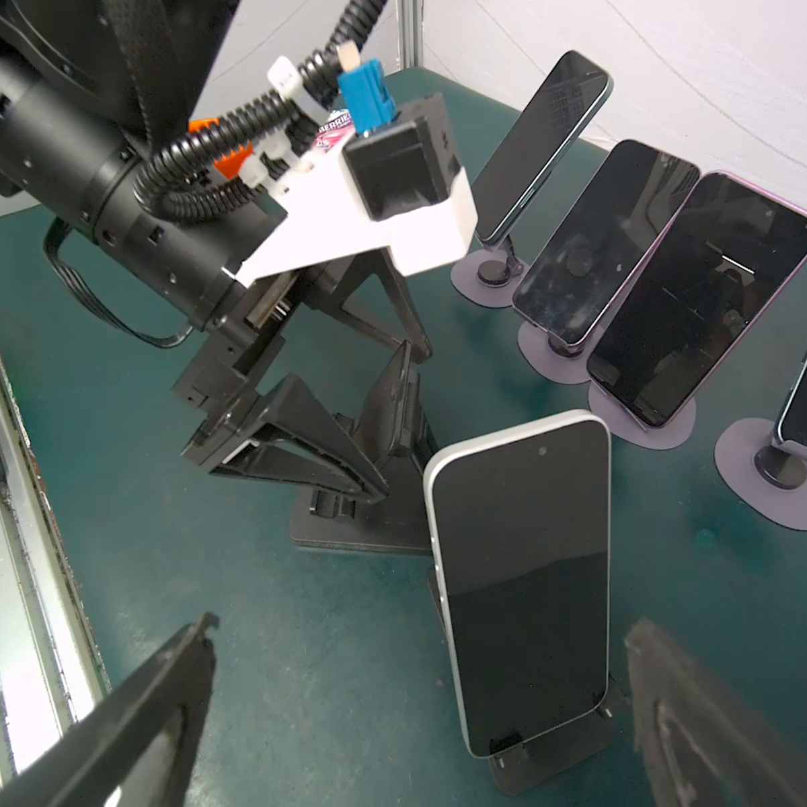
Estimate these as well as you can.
### Would turning the camera to the right make the matt black stand located at (x=529, y=763) drift toward the edge of the frame? Return JSON.
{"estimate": "no"}

### If only the left half of the picture were blacked out, would the round-footed holder located at (x=803, y=508) be mostly blacked out too? Return JSON.
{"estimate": "no"}

### To bring the round-footed holder located at (x=803, y=508) to the middle of the view, should the viewport pan left or right? Return JSON.
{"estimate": "right"}

### Would the matt black stand located at (x=529, y=763) sit on the left once the photo is rotated through 180 degrees? Return JSON.
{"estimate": "yes"}

